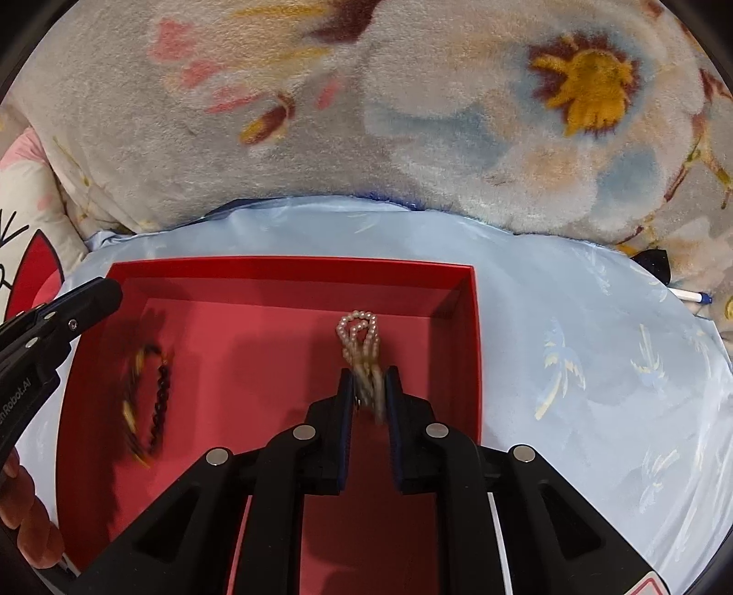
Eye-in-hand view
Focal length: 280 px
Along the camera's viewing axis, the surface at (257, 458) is seven centimetres out.
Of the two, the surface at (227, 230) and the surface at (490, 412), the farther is the surface at (227, 230).
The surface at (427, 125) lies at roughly fourteen centimetres from the camera.
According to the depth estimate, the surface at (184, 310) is eighteen centimetres from the camera.
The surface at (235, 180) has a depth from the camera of twenty-one centimetres.
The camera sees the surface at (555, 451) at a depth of eleven centimetres.
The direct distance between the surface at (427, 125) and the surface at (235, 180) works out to sixteen centimetres.
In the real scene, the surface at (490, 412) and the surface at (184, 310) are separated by twenty-one centimetres, point to point.
